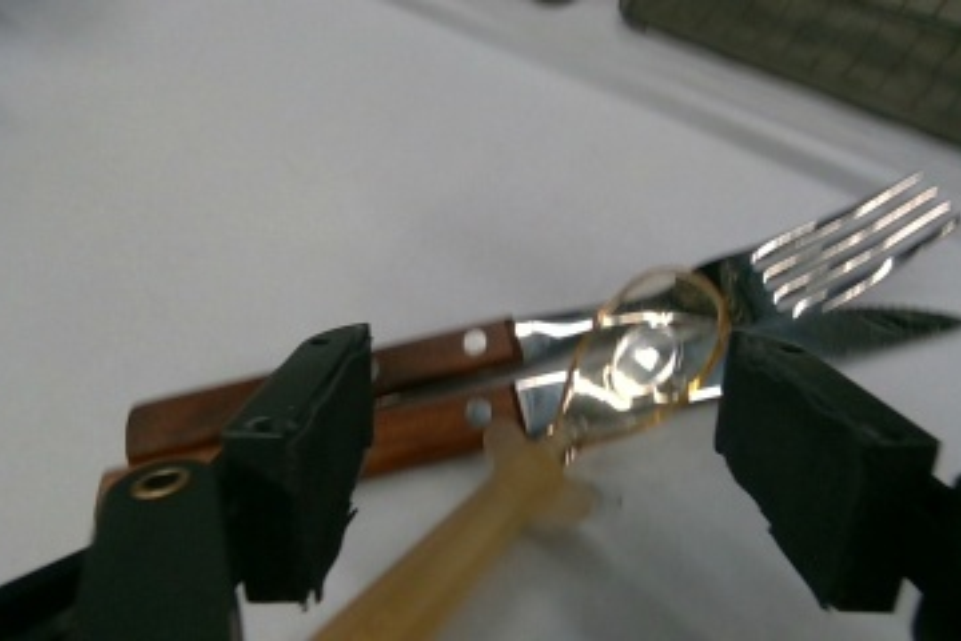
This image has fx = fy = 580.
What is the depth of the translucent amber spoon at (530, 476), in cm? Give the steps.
Actual size ≈ 2.5 cm
Edge pixels: (487, 436), (575, 517)
Size in the image = sqrt((575 - 487)^2 + (517 - 436)^2) = 120 px
Depth = focal length * actual size / size in the image = 580 * 2.5 / 120 = 12.1 cm
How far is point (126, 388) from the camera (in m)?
0.155
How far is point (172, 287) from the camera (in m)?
0.171
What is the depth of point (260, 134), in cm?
20.2
